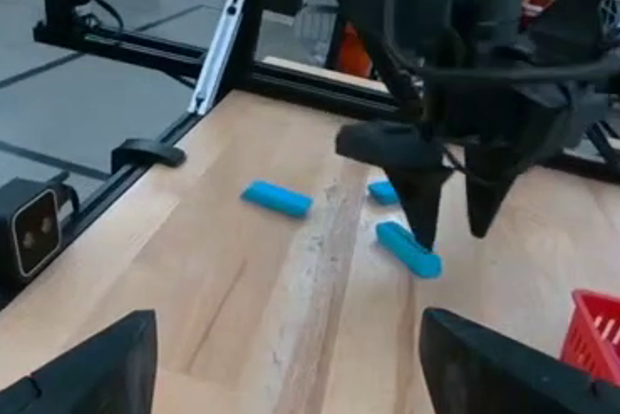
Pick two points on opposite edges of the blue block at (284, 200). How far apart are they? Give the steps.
Actual size ≈ 5.2 cm
Edge pixels: (249, 189), (309, 209)
Size in pixels = √((309 − 249)² + (209 − 189)²) = 63 px
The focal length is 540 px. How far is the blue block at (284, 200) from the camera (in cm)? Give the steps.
Distance = focal length × actual size / size in pixels = 540 × 5.2 / 63 = 44.6 cm
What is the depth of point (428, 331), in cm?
10.3
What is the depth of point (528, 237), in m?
0.47
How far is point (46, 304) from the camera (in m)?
0.31
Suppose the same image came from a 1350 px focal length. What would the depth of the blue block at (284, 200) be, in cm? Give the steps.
Distance = focal length × actual size / size in pixels = 1350 × 5.2 / 63 = 111.4 cm
